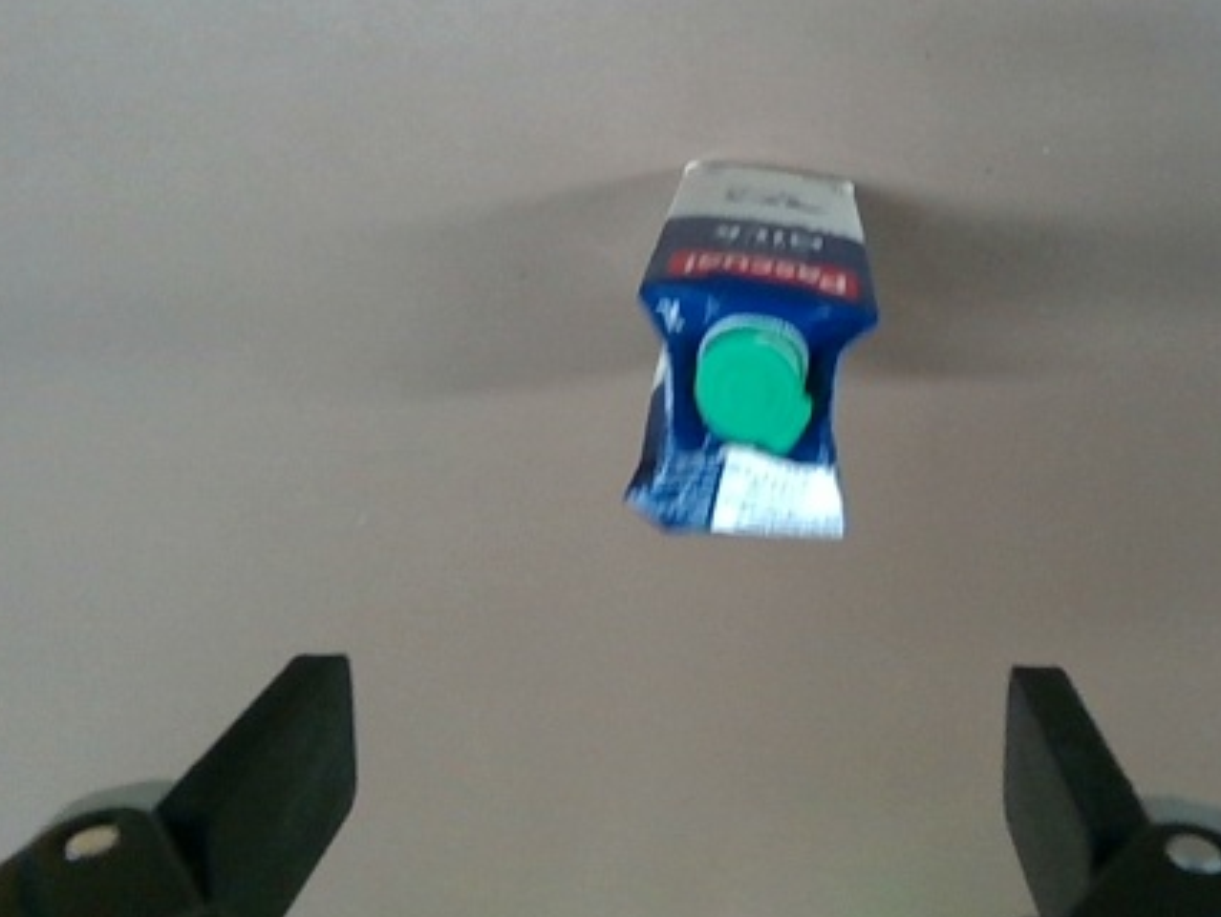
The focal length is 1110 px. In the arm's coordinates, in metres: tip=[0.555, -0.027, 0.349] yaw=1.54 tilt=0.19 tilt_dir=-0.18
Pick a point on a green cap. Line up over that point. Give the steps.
Green cap: pixel (749, 385)
Where the gripper would land: (729, 380)
Offset right in the image ~ 0.005 m
Offset up in the image ~ -0.001 m
Image right, in the arm's axes = (cos(yaw), sin(yaw)) = (cos(1.54), sin(1.54)) = (0.031, 1.000)
Image up, in the arm's axes = (-sin(yaw), cos(yaw)) = (-1.000, 0.031)
Move = offset right * image right + offset up * image up = 0.005 * (0.031, 1.000) + (-0.001) * (-1.000, 0.031) = (0.001, 0.005) m
Goal = tip + move = (0.555, -0.027) + (0.001, 0.005) = (0.556, -0.022) m
Distance to move = sqrt(0.001**2 + 0.005**2) = 0.005 m
Already lined up (within 0.02 m)? 0.005 < 0.02, so yes
